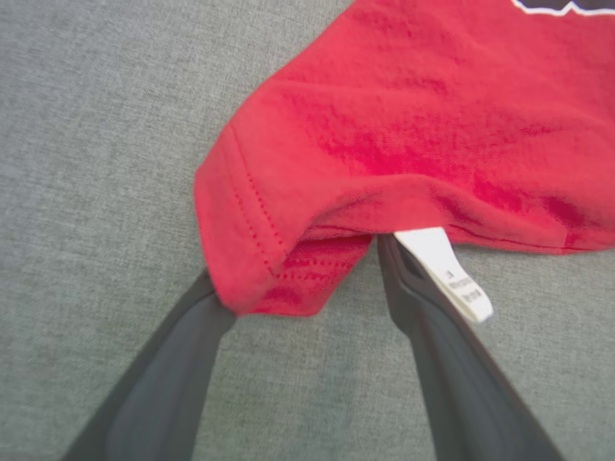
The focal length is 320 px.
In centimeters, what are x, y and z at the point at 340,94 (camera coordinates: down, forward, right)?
(-5.3, 12.0, 1.3)

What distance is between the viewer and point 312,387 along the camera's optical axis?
0.356ft

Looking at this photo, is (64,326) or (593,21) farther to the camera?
(593,21)

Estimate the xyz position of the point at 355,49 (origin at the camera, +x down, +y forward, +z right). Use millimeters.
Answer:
(-76, 129, 20)

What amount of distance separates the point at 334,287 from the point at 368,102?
72 mm

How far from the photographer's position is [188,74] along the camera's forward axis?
4.73 inches

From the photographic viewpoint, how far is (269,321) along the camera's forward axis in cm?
10.7

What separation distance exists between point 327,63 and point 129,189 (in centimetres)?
9.0

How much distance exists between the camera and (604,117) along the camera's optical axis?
14.9cm

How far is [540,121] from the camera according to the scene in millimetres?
134

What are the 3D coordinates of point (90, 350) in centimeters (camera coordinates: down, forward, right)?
(3.7, 9.4, -6.6)

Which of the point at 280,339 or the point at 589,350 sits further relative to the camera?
the point at 589,350

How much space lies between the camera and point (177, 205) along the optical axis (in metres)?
0.107

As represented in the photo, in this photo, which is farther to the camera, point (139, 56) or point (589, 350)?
point (589, 350)

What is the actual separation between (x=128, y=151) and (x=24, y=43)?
59 millimetres

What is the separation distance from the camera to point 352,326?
11.4 centimetres

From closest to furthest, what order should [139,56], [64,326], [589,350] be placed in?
[64,326] → [139,56] → [589,350]

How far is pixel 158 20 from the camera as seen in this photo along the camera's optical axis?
0.408ft

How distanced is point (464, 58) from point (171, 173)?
132 millimetres

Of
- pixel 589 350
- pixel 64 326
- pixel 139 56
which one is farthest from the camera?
pixel 589 350

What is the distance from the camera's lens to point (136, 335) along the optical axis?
9.7 cm

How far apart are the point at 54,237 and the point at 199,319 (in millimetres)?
61

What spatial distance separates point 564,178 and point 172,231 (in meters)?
0.161
